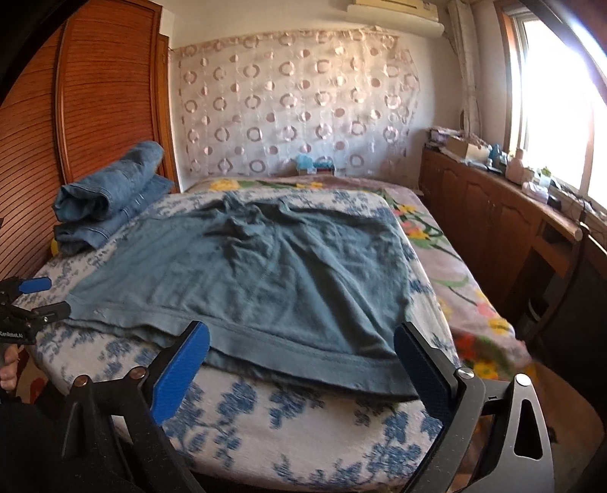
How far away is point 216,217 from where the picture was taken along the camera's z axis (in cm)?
27.4

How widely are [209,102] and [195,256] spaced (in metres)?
2.287

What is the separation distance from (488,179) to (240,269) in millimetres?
1499

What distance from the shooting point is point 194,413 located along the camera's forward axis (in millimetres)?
92

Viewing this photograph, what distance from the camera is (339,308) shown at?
0.157 m

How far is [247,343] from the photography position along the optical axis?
0.131 m

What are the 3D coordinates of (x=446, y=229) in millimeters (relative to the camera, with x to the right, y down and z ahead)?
(1122, -232, 1560)

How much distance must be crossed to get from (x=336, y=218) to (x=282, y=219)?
0.207ft

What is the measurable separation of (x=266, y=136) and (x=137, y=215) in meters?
1.946

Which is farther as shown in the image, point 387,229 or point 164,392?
point 387,229

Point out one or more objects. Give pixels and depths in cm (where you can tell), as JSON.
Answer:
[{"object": "low wooden cabinet", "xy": [501, 212], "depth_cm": 92.5}, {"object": "wooden wardrobe", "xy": [87, 106]}]

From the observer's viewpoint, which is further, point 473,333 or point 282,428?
point 473,333

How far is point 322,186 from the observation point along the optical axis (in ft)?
4.297

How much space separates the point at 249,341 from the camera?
0.132 metres

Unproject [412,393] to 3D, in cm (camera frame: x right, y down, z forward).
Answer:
(5.9, 7.1, 9.9)

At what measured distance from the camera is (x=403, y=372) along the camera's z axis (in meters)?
0.113

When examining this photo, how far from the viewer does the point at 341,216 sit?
26.9cm

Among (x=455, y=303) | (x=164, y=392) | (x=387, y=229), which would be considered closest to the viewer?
(x=164, y=392)
